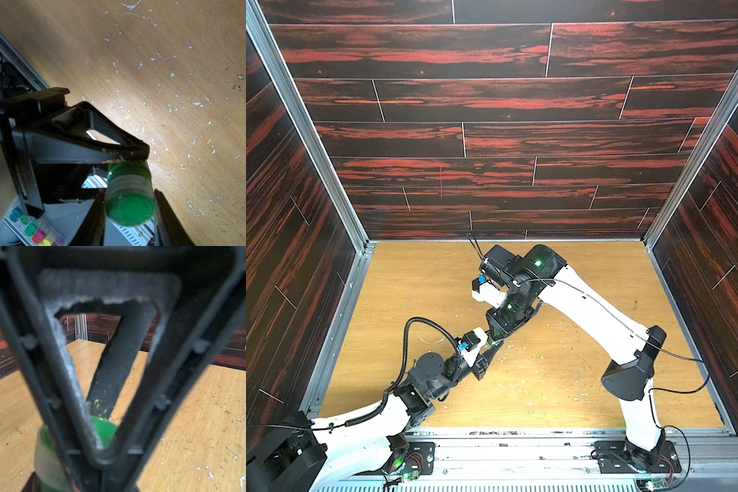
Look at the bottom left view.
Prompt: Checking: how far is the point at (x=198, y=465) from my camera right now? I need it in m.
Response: 0.37 meters

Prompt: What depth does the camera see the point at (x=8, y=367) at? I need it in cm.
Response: 62 centimeters

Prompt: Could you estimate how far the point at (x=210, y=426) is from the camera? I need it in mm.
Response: 446 millimeters

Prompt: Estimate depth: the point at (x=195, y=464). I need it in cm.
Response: 37 centimeters

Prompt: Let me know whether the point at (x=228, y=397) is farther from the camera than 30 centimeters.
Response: yes

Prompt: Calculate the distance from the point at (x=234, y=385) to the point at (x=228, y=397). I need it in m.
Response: 0.06 meters

